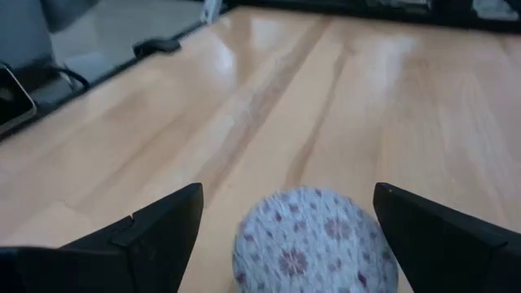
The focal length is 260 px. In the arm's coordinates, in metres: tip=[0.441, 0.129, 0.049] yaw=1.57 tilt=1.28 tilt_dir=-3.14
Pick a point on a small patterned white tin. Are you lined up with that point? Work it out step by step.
Small patterned white tin: pixel (313, 239)
Going straight down, the gripper lands at: (283, 254)
Error right in the picture ~ 0.007 m
Error up in the picture ~ -0.022 m (measured parallel to the ground, though from here the point appears above the landing spot)
Picture right, in the arm's axes = (cos(yaw), sin(yaw)) = (cos(1.57), sin(1.57)) = (0.001, 1.000)
Picture up, in the arm's axes = (-sin(yaw), cos(yaw)) = (-1.000, 0.001)
Move = error right * picture right + error up * picture up = 0.007 * (0.001, 1.000) + (-0.022) * (-1.000, 0.001) = (0.022, 0.007) m
New position = tip + move = (0.441, 0.129) + (0.022, 0.007) = (0.463, 0.136) m
Distance to move = sqrt(0.022**2 + 0.007**2) = 0.023 m
Lined up (within 0.02 m)? 0.023 >= 0.02, so no
